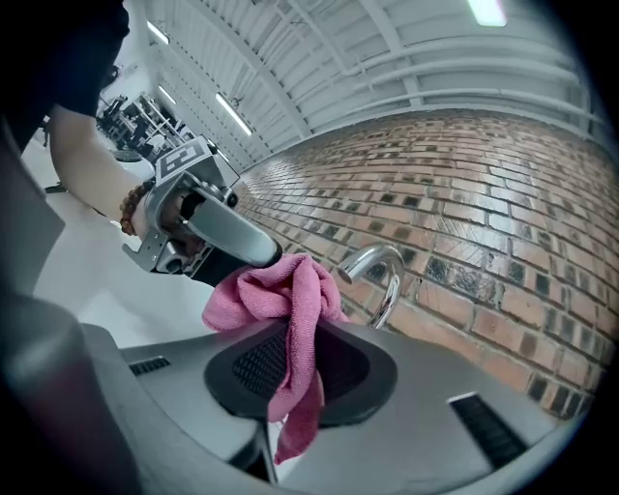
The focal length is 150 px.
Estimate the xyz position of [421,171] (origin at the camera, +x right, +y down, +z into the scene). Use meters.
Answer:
(0.405, -0.263, 0.402)

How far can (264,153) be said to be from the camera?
3500 mm

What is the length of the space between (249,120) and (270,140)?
29.68 inches

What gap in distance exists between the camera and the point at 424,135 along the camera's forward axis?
0.50 metres

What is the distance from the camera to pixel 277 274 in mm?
105

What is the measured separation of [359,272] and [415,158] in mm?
634

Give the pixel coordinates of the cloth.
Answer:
[304,324]

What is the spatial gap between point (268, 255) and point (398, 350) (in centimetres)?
10.5

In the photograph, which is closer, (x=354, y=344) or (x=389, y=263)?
(x=354, y=344)

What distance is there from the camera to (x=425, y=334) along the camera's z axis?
0.636 ft

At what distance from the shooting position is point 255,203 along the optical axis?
112.7cm

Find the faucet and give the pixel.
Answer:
(395, 277)

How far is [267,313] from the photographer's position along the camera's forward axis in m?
0.10

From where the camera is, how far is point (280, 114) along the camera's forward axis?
7.006 ft

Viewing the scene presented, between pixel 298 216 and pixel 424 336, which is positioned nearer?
pixel 424 336

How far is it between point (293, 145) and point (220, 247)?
248.7 centimetres

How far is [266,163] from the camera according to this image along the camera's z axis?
2.26 metres

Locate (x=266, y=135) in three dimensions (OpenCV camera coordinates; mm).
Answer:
(-922, -2570, 2860)

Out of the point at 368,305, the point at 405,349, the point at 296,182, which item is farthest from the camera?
the point at 296,182
